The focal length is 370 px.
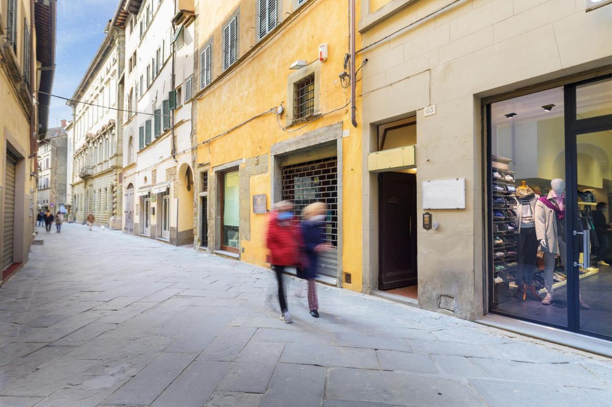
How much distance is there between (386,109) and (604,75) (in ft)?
9.28

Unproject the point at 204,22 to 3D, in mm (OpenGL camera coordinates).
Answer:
(-3606, 6470, -13148)

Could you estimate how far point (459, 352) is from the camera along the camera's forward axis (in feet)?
12.3

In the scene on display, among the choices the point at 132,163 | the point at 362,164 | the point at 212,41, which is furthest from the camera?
the point at 132,163

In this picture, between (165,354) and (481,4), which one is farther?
(481,4)

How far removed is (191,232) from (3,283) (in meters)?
8.65

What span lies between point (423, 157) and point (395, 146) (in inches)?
47.6

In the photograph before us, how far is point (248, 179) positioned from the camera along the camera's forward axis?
10.1m

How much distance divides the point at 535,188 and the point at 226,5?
10668mm

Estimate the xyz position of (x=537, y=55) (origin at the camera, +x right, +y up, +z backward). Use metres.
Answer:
(2.63, 1.69, -4.20)

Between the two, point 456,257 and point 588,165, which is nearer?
point 588,165

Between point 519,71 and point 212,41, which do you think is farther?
point 212,41

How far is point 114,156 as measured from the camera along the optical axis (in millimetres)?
27234

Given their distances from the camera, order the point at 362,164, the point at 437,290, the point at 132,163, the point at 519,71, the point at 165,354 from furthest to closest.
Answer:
the point at 132,163 → the point at 362,164 → the point at 437,290 → the point at 519,71 → the point at 165,354

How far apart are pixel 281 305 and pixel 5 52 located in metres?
7.10

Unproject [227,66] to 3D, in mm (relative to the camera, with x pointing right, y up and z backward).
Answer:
(-2423, 4261, -11430)

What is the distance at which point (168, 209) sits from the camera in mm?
17359

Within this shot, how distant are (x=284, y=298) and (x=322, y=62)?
4.91 m

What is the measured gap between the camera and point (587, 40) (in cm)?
379

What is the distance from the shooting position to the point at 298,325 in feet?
15.0

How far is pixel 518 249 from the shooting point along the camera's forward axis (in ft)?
15.8

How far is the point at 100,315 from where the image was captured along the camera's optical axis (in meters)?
5.03

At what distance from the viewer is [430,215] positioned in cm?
529
